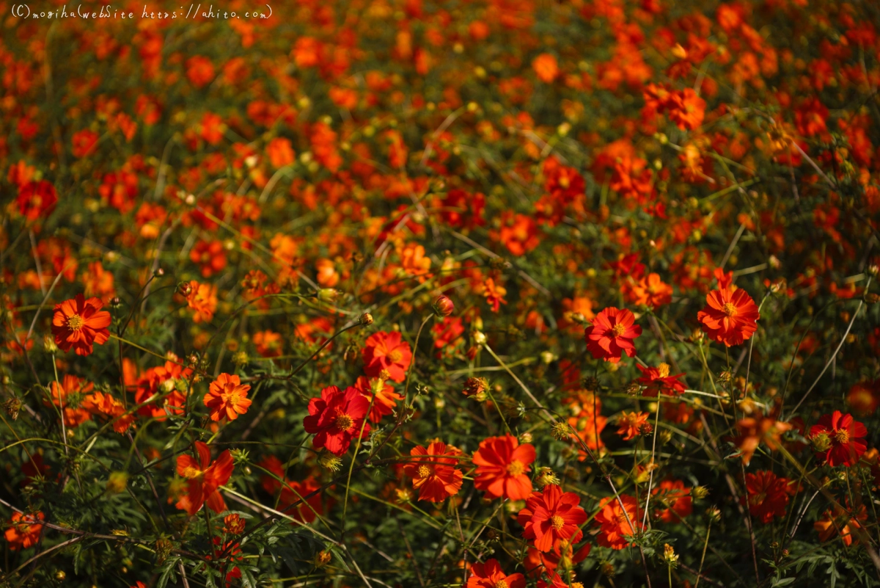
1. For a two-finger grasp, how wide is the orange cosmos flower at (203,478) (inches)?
1.9
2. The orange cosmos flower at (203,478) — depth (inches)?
19.0
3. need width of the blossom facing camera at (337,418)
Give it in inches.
2.0
